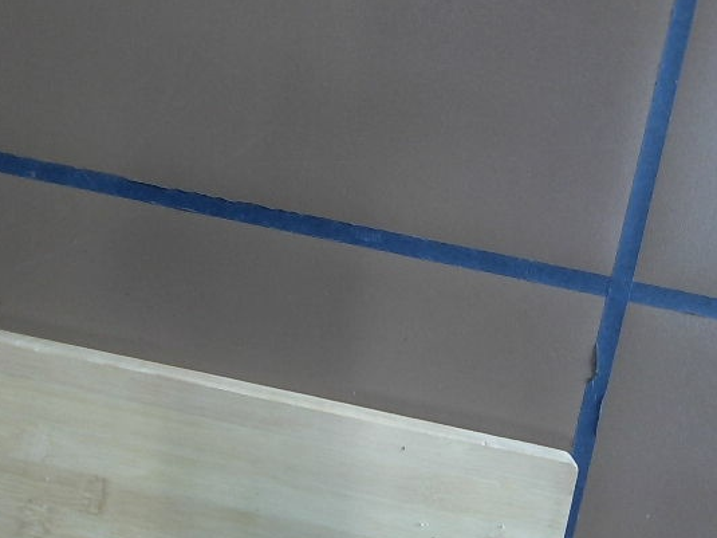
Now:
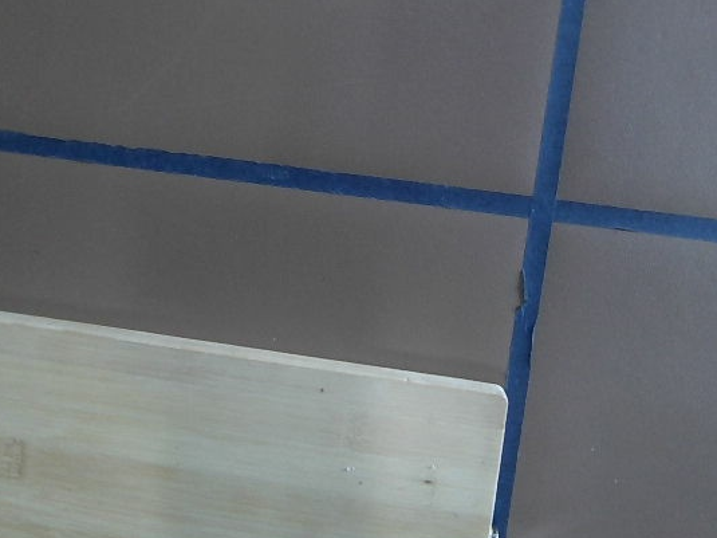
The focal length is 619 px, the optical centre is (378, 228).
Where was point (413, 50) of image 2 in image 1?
[510, 131]
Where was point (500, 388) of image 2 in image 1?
[570, 456]
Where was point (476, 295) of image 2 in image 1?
[551, 366]
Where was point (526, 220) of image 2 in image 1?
[602, 298]
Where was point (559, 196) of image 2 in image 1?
[636, 278]
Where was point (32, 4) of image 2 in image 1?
[145, 54]
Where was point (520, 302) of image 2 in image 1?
[591, 375]
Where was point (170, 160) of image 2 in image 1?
[269, 215]
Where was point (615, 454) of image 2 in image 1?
[669, 522]
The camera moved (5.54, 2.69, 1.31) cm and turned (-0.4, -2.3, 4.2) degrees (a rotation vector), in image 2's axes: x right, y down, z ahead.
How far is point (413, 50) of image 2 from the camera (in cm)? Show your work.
Match in image 1: (510, 131)
Lens distortion: small
With the camera's turn undone = (510, 131) rotated by (0.4, 2.3, -4.2) degrees = (529, 115)
Disparity in x = 529 - 413 = 116 px
Pixels from centre = 529 - 378 = 151 px
Depth = (focal length * move right - pixels from centre * move ahead) / disparity = (619 * 5.54 - 151 * 1.31) / 116 = (3429.26 - 197.81) / 116 = 3231.45 / 116 = 27.9 cm
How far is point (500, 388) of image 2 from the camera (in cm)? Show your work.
Match in image 1: (570, 456)
Lens distortion: small
With the camera's turn undone = (570, 456) rotated by (0.4, 2.3, -4.2) degrees = (613, 439)
Disparity in x = 613 - 500 = 113 px
Pixels from centre = 613 - 378 = 235 px
Depth = (focal length * move right - pixels from centre * move ahead) / disparity = (619 * 5.54 - 235 * 1.31) / 113 = (3429.26 - 307.85) / 113 = 3121.41 / 113 = 27.6 cm
